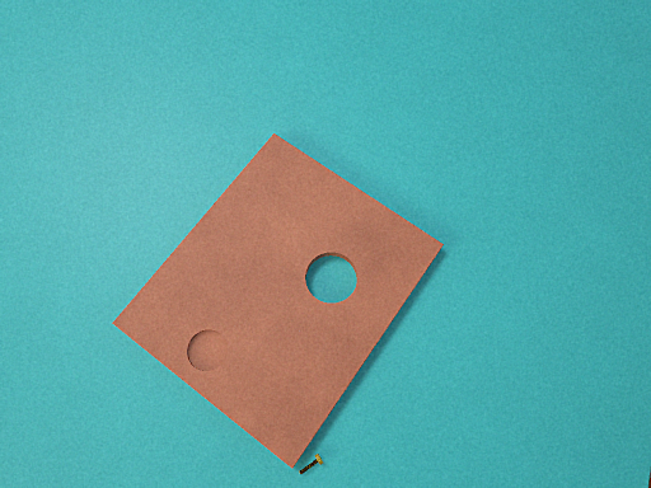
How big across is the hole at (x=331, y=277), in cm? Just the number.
4.0
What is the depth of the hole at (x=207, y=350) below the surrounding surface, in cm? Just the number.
0.4
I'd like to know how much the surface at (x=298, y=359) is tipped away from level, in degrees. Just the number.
0
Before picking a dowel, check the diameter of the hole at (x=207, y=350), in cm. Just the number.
3.0
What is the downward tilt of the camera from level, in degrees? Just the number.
73
